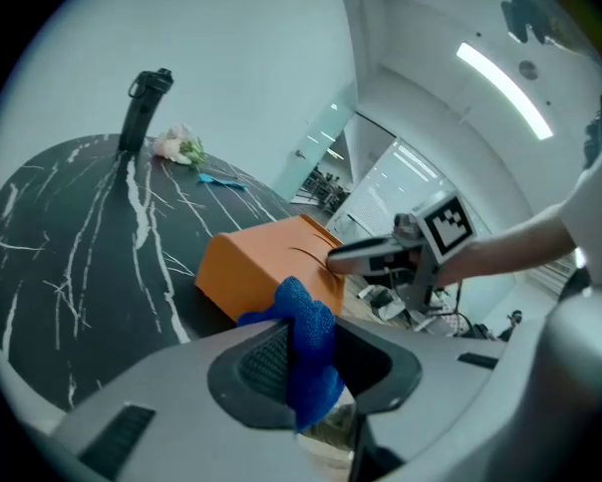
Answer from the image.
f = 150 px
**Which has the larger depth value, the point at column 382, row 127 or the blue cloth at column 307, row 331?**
the point at column 382, row 127

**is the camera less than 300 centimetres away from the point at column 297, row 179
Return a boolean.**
true

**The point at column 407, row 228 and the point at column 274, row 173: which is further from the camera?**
the point at column 274, row 173

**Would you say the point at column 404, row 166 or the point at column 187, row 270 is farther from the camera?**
the point at column 404, row 166

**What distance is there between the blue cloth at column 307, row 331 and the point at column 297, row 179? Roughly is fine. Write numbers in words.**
two hundred sixty-six centimetres

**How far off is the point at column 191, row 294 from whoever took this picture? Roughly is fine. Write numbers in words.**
fourteen centimetres

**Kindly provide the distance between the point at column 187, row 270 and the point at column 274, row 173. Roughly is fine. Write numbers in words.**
two hundred three centimetres

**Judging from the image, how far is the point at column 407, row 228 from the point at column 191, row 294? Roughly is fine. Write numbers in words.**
twenty-seven centimetres

